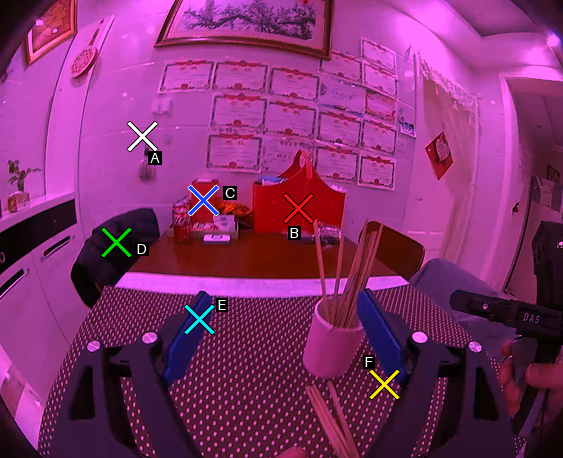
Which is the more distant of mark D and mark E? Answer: mark D
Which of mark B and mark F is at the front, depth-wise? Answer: mark F
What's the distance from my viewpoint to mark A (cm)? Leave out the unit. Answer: 84.5
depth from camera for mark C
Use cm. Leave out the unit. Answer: 89.4
